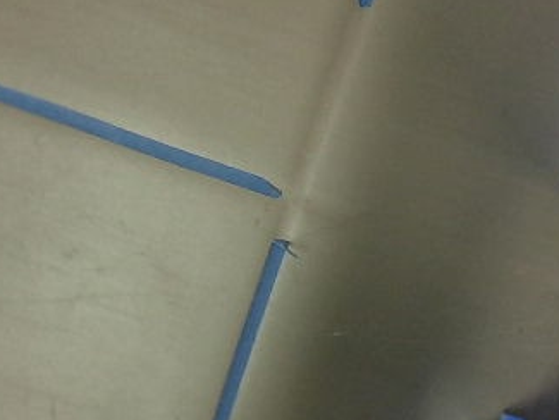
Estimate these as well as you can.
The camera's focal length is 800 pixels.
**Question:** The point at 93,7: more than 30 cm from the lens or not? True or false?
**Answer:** True

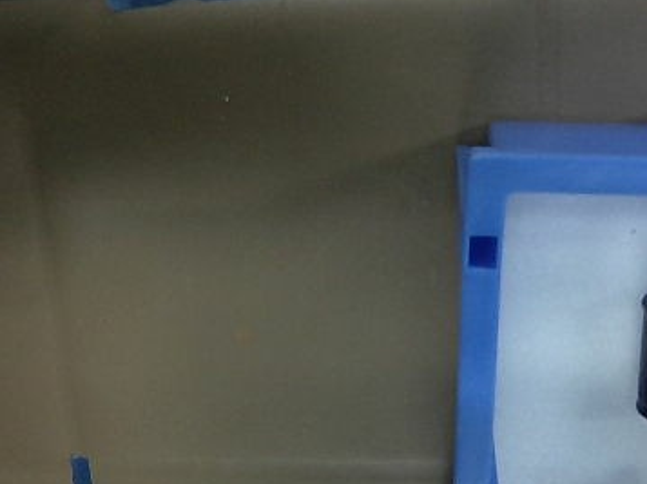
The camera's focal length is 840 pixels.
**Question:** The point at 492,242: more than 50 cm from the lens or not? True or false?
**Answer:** False

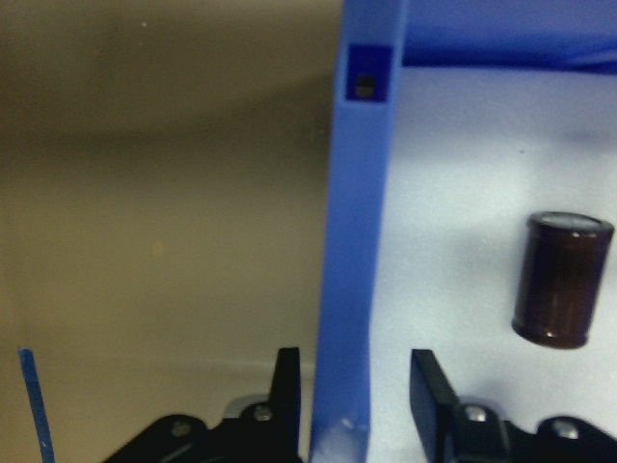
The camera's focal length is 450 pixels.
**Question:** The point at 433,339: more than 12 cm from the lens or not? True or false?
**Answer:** True

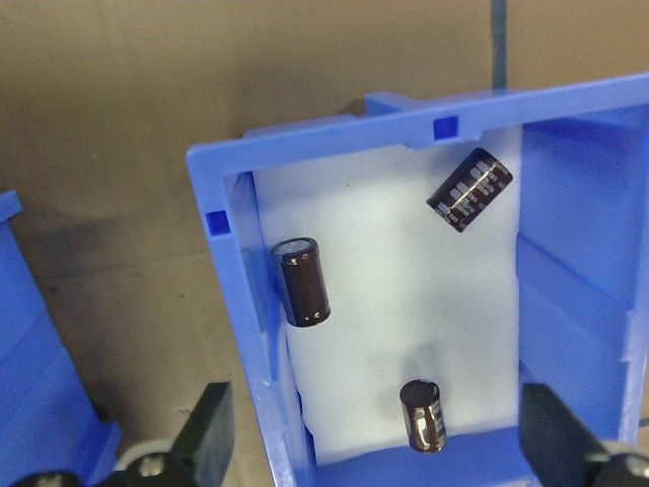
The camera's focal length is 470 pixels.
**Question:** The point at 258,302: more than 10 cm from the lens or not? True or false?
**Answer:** True

